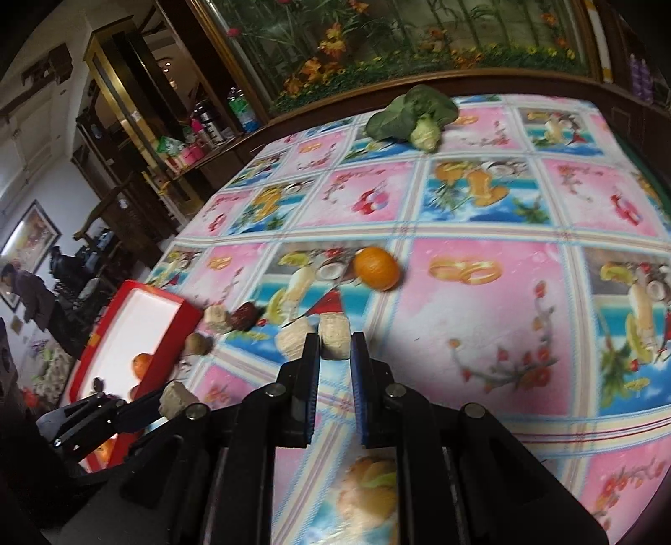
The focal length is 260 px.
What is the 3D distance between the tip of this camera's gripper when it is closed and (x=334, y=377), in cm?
3.9

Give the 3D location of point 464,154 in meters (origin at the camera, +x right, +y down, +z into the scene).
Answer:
(0.163, -0.152, 0.264)

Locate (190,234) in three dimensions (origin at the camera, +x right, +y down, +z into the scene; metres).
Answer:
(-0.265, -0.078, 0.427)

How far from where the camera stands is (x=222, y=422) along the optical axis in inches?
2.66

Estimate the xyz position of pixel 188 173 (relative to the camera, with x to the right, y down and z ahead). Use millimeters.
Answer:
(-1196, -852, 1776)

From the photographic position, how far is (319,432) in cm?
13.4

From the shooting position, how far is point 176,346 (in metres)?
0.228

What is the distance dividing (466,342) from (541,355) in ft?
0.163

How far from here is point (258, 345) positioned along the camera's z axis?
0.200 metres

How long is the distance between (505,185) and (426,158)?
4.51 inches

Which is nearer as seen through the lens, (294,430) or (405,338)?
(294,430)

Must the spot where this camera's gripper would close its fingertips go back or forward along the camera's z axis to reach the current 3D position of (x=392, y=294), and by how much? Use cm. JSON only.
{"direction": "forward", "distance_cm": 5.0}

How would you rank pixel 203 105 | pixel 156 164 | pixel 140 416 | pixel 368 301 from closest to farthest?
pixel 140 416 → pixel 368 301 → pixel 203 105 → pixel 156 164

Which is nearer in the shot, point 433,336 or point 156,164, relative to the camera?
point 433,336

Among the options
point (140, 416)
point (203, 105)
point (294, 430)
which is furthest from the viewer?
point (203, 105)

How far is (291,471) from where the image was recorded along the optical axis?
0.399 feet

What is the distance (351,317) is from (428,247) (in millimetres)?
82

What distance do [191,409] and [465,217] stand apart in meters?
0.226

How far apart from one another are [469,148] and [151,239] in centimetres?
134.0

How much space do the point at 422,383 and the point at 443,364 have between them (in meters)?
0.017

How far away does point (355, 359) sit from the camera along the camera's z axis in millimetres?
100

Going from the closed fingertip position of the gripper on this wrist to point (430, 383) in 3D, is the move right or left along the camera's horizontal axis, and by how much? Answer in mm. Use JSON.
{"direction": "right", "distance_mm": 54}

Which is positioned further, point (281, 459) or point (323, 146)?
point (323, 146)

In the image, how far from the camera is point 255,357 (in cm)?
19.2

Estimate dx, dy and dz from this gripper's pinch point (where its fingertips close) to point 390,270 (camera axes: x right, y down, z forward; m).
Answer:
(0.036, -0.041, 0.037)

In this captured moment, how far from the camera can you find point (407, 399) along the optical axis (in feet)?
0.241

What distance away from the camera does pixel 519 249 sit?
155mm
